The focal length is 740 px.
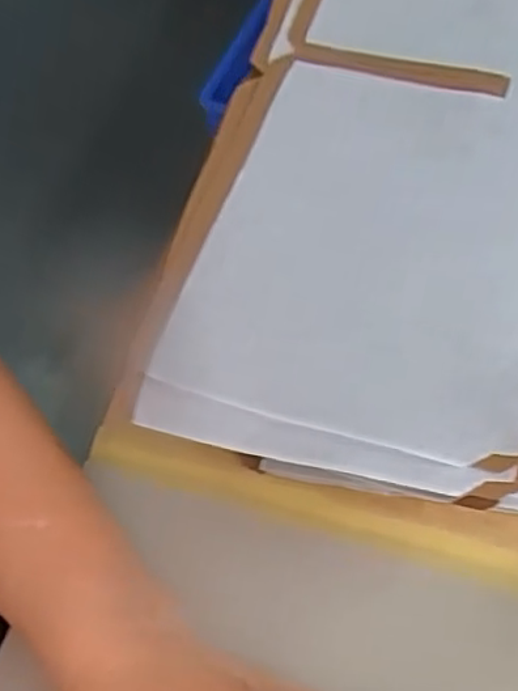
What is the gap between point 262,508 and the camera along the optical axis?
30.0 cm

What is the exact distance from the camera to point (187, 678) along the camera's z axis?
227 mm

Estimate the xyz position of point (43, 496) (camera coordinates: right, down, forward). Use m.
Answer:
(-0.074, 0.053, 0.254)

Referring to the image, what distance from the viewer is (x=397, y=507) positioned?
0.974ft

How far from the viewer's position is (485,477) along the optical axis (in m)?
0.24

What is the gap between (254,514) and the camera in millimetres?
299

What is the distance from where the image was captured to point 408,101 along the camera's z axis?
34.1 cm

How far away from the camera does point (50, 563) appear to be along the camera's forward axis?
0.797ft

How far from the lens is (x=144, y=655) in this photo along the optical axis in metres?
0.23

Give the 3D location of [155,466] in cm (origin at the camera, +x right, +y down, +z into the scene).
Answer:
(-4.4, 5.3, 31.5)

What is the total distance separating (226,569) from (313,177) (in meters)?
0.16

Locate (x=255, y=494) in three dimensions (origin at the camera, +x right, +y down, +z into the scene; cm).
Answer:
(-0.1, 6.3, 30.4)

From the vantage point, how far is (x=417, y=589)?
0.28m
